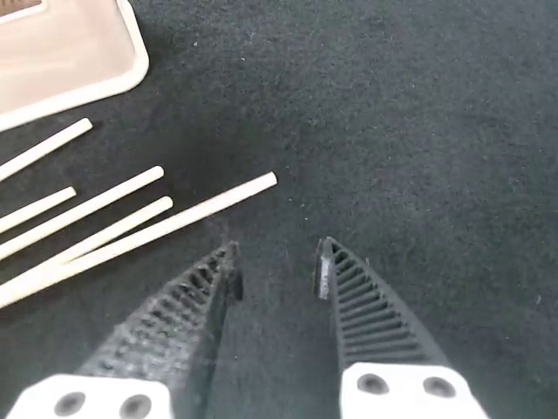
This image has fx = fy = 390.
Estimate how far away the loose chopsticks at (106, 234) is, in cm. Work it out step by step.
Real size ≈ 6.0 cm
Opposite edges: (51, 264), (171, 200)
Size in the image = √((171 − 51)² + (264 − 200)²) = 136 px
Distance from the camera = focal length × real size / size in the image = 390 × 6.0 / 136 = 17.2 cm
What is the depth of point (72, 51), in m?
0.187
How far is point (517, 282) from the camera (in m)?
0.169
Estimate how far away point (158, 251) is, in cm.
18.1
